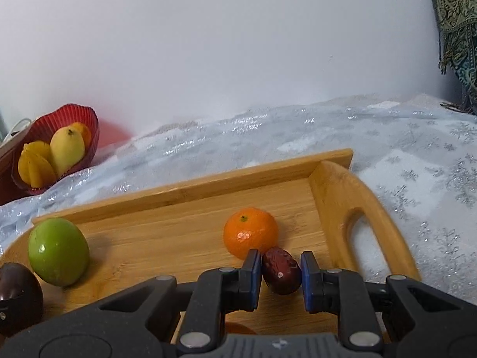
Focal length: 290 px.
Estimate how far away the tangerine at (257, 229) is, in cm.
19.2
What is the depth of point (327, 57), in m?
0.52
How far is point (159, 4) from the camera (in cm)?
44.1
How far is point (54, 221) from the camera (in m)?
0.19
